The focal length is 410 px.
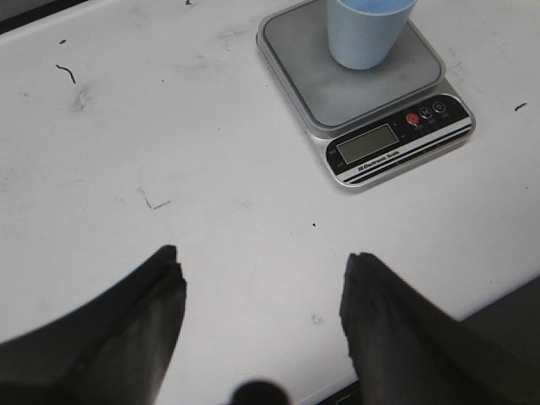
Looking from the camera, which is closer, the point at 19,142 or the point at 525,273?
the point at 525,273

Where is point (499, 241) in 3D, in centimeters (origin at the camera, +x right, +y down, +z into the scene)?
(19.8, 5.0, 36.2)

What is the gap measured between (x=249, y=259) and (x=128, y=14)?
0.320 metres

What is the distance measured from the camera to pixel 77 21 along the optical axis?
1.567 ft

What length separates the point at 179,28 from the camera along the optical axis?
1.538ft

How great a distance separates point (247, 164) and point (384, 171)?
128mm

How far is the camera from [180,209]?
384 mm

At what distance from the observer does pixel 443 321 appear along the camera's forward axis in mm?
82

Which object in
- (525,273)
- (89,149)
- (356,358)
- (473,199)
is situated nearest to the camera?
(356,358)

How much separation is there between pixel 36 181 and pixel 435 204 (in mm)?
376

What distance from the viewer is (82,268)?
0.366 meters

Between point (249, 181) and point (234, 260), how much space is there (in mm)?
76

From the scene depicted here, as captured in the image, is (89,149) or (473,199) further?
(89,149)

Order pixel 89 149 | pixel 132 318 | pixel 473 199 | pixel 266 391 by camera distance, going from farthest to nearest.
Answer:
pixel 89 149 → pixel 473 199 → pixel 266 391 → pixel 132 318

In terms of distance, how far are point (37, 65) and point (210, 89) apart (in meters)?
0.194

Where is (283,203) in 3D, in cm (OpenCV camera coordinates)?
(1.2, 1.9, 38.3)

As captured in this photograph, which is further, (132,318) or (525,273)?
(525,273)

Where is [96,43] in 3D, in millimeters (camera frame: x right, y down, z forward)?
(-194, -156, 464)

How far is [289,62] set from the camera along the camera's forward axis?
400mm

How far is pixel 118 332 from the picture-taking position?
0.077 metres

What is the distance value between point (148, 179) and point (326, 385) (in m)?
0.238

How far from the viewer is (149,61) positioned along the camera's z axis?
1.485 feet

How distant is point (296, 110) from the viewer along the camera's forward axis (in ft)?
1.312
